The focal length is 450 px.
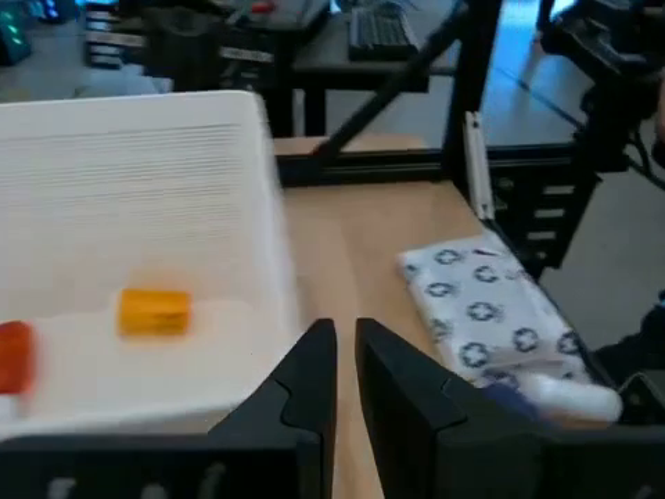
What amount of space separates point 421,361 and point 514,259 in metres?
0.413

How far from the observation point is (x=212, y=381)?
38.5 centimetres

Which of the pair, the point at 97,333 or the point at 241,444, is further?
the point at 97,333

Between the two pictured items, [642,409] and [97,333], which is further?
[97,333]

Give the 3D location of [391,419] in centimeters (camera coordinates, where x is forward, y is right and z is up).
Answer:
(7.9, 1.0, -3.0)

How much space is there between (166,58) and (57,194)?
0.153 meters

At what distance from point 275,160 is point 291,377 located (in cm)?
62.5

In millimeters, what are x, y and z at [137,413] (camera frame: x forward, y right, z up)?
(125, -56, -47)

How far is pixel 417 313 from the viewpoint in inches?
18.38

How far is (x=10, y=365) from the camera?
1.194 feet

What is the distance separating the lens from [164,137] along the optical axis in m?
0.360

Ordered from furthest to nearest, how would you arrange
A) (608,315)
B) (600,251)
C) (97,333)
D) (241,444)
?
(600,251)
(608,315)
(97,333)
(241,444)

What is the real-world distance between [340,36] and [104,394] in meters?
1.005

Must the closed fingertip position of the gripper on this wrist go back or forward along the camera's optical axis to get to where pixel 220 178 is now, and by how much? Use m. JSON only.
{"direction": "forward", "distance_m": 0.280}

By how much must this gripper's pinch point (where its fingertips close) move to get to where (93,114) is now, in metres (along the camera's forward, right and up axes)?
(0.228, -0.189, 0.126)

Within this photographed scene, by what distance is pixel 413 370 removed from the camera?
0.077m

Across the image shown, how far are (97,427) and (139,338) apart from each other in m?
0.324

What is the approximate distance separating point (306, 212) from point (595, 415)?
0.395 meters

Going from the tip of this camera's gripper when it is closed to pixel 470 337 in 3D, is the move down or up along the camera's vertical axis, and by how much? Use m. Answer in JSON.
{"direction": "down", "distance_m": 0.055}

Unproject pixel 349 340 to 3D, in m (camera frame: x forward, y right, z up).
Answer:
(0.436, 0.016, -0.088)

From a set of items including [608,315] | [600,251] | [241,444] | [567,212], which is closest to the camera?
[241,444]

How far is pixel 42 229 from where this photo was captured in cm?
38.2

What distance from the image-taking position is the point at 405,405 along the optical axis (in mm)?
71

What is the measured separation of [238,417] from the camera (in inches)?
2.42

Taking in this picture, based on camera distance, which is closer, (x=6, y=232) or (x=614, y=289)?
(x=6, y=232)

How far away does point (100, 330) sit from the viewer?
1.393ft

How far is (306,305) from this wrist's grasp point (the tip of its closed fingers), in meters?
0.366
